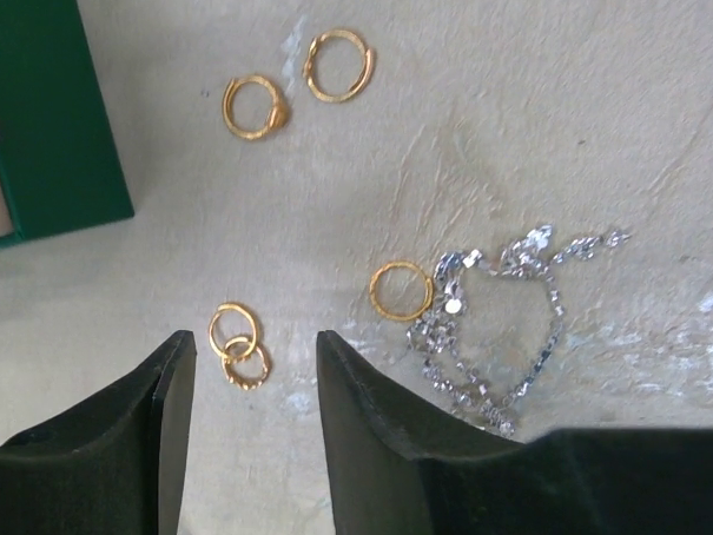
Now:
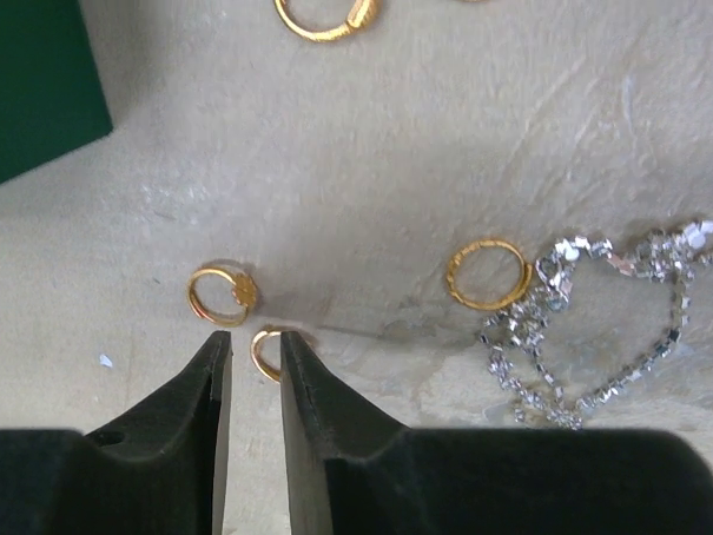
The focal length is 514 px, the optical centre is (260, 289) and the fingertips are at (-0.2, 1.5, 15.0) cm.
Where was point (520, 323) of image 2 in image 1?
[433, 329]
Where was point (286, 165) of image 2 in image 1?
[246, 225]
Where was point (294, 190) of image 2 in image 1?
[254, 243]
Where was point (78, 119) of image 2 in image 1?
[109, 200]
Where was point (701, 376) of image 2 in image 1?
[598, 363]
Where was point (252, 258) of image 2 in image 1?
[232, 298]
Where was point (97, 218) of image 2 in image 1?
[126, 279]
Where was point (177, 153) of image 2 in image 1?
[175, 226]
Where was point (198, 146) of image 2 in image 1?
[188, 220]
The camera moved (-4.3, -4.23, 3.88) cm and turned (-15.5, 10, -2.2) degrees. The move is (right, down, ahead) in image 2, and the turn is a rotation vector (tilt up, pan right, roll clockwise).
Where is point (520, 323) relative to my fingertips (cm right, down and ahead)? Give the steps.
Match in image 1: (433, 329)
Lens distortion: small
Without the rotation = (433, 329) rotated by (15.5, -10, 2.2) degrees = (340, 194)
Shift in x = 340 − 520 = -180 px
Pixels from centre = 340 − 260 = 80 px
Depth = (focal length × move right − pixels from centre × move ahead) ÷ shift = (514 × (-4.3) − 80 × 3.88) ÷ (-180) = (-2210.2 − 310.4) ÷ (-180) = -2520.6 ÷ (-180) = 14.0 cm
Right of the camera = (x − centre x) × depth ÷ focal length = (520 − 260) × 14.0 ÷ 514 = 7.1 cm
Down from the camera = (y − centre y) × depth ÷ focal length = (323 − 289) × 14.0 ÷ 514 = 0.9 cm
From the fingertips = (right, down, depth) − fingertips = (7.1, 0.9, 14.0) − (-0.2, 1.5, 15.0) = (7.3, -0.6, -1.0) cm
Is that point where the fingertips would close? no
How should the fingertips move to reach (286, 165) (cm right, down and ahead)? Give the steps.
Match in image 1: (246, 225)
Lens distortion: small
Without the rotation = (246, 225) rotated by (15.5, -10, 2.2) degrees = (155, 69)
Shift in x = 155 − 286 = -131 px
Pixels from centre = 155 − 260 = -105 px
Depth = (focal length × move right − pixels from centre × move ahead) ÷ shift = (514 × (-4.3) − (-105) × 3.88) ÷ (-131) = (-2210.2 − (-407.4)) ÷ (-131) = -1802.8 ÷ (-131) = 13.8 cm
Right of the camera = (x − centre x) × depth ÷ focal length = (286 − 260) × 13.8 ÷ 514 = 0.7 cm
Down from the camera = (y − centre y) × depth ÷ focal length = (165 − 289) × 13.8 ÷ 514 = -3.3 cm
From the fingertips = (right, down, depth) − fingertips = (0.7, -3.3, 13.8) − (-0.2, 1.5, 15.0) = (0.9, -4.8, -1.2) cm
Is that point where the fingertips would close? no
